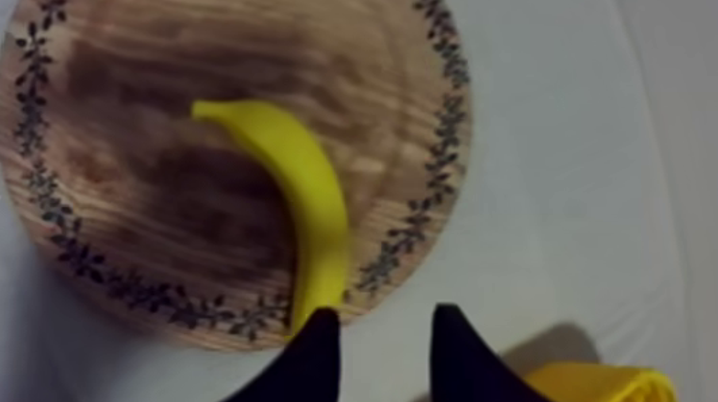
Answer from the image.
camera to the spot at (34, 345) distance pls
In m, please. A rough figure will do.
about 0.25 meters
From the camera's viewpoint, is the spot at (413, 313) closer in than the spot at (75, 106)?
no
Quick one: depth of the spot at (711, 173), in m? A rough figure will do.
about 0.43 meters
Figure out whether the spot at (215, 141) or the spot at (628, 401) is nearer the camera.
the spot at (215, 141)
Give me the range from the camera to the spot at (91, 318). In m, please. A rough figure will do.
about 0.27 meters
